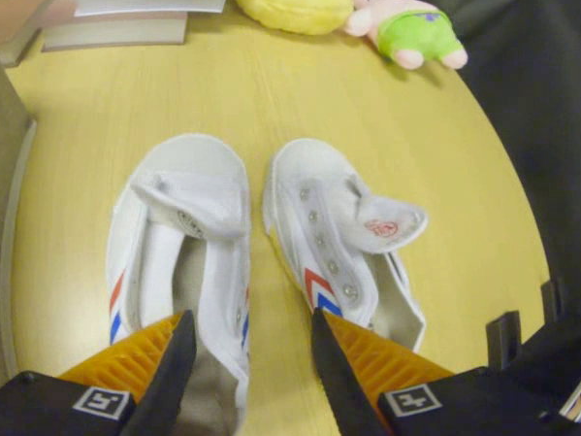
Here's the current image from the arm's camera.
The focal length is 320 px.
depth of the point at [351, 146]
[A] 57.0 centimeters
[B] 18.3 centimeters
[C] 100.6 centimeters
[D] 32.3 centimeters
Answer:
D
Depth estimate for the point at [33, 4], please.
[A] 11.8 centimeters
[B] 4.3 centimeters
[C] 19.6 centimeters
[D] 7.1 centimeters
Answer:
C
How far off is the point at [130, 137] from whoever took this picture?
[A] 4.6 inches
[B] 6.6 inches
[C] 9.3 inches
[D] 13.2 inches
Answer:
C
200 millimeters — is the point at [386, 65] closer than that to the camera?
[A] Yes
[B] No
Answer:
B
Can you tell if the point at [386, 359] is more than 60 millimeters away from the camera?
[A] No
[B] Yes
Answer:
B
